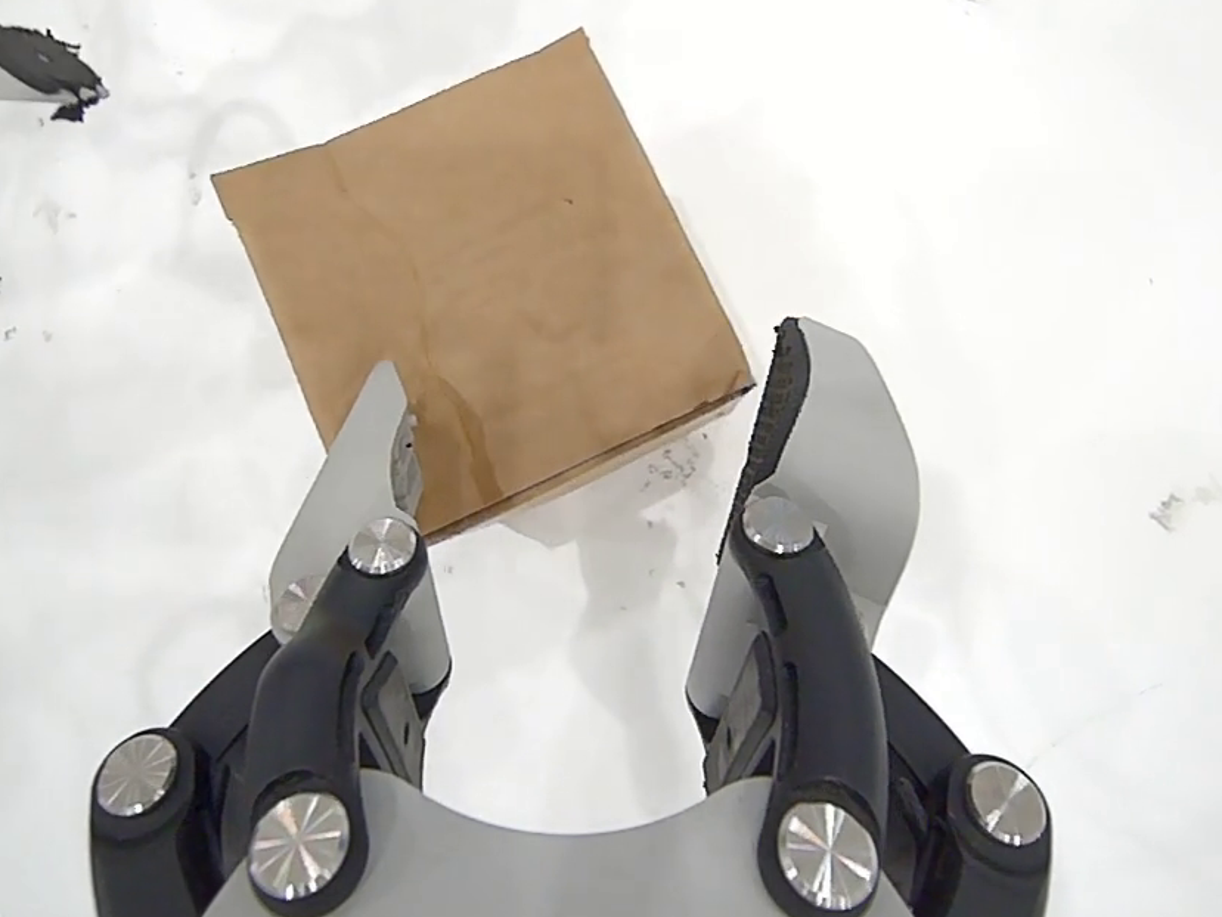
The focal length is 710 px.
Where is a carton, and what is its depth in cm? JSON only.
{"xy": [490, 284], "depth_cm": 13.0}
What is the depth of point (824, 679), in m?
0.066
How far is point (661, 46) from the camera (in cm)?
22.5
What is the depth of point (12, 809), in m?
0.240
